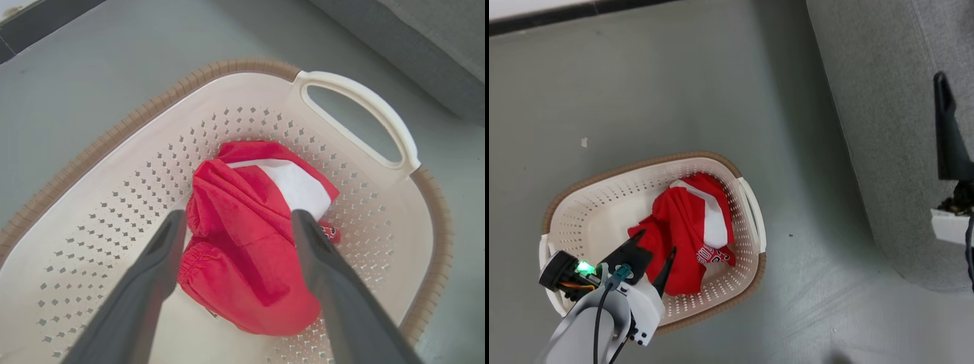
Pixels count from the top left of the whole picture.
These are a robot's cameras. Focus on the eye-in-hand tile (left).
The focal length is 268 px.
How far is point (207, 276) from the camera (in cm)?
24.4
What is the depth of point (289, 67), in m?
0.21
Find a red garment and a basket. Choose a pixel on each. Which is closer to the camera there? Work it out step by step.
Red garment: pixel (246, 253), depth: about 22.9 cm
Basket: pixel (77, 171), depth: about 17.9 cm
Comparison: 17.9 < 22.9
Answer: basket
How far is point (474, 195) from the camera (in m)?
0.38
